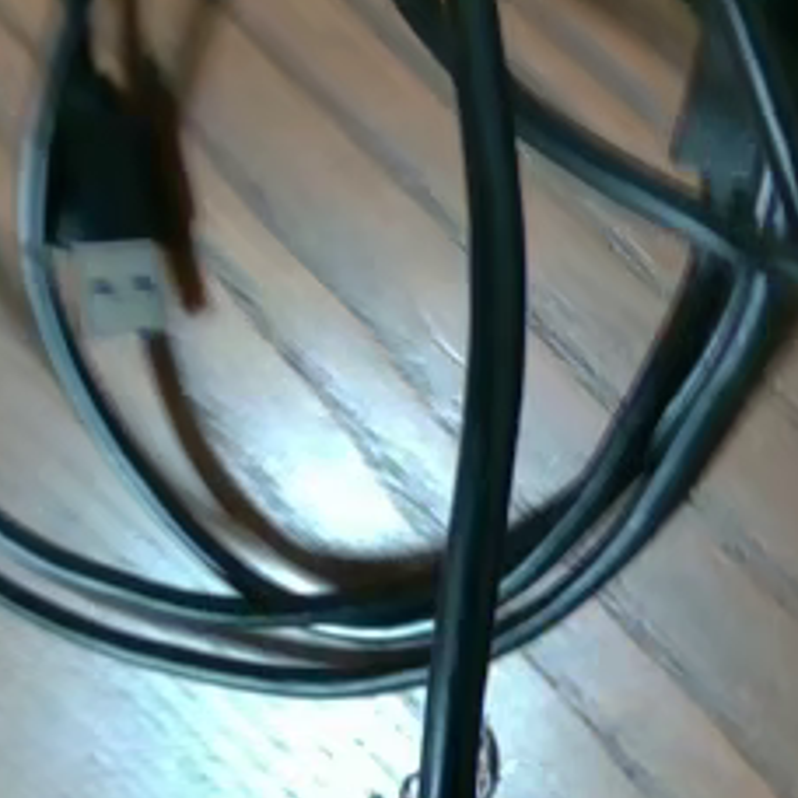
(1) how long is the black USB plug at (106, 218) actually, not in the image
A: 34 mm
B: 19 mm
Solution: A: 34 mm
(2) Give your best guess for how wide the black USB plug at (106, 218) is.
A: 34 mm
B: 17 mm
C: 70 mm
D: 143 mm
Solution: B: 17 mm
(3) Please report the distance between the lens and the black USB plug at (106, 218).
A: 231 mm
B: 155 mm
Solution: B: 155 mm
